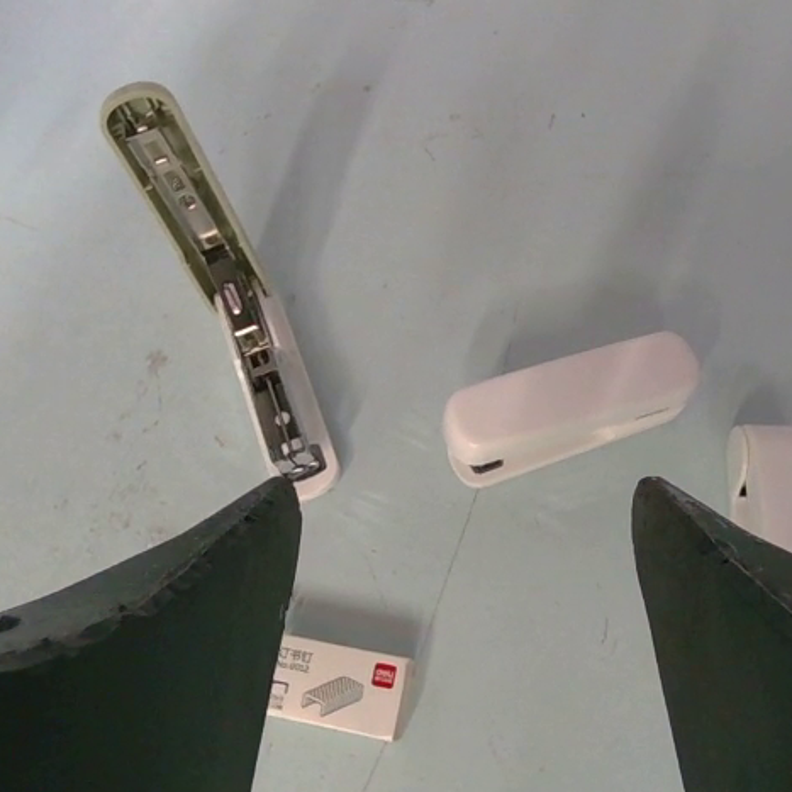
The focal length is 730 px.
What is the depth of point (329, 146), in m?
0.390
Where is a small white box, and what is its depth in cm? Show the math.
Pixel: (336, 687)
Endpoints: (330, 727), (346, 647)
Size in the image = √((346 − 330)² + (727 − 647)²) = 82 px
Physical size ≈ 2.9 cm
Distance from the camera = focal length × physical size / size in the image = 730 × 2.9 / 82 = 25.8 cm
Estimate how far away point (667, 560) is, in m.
0.122
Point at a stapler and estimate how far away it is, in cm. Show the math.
Pixel: (143, 119)
Endpoints: (129, 86), (325, 490)
Size in the image = √((325 − 129)² + (490 − 86)²) = 449 px
Physical size ≈ 17.2 cm
Distance from the camera = focal length × physical size / size in the image = 730 × 17.2 / 449 = 28.0 cm
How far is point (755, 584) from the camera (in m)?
0.089
